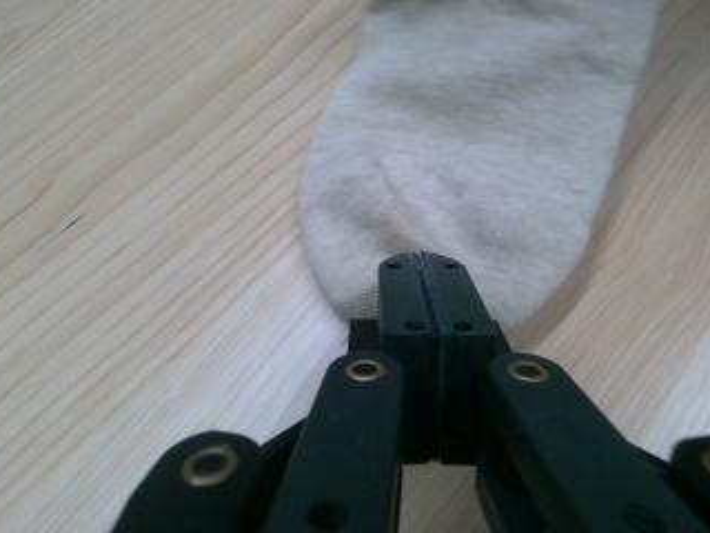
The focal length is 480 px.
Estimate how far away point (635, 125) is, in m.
0.129
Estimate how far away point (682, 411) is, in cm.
9.8
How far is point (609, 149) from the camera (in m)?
0.117
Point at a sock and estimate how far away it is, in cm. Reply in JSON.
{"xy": [462, 149], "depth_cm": 12.2}
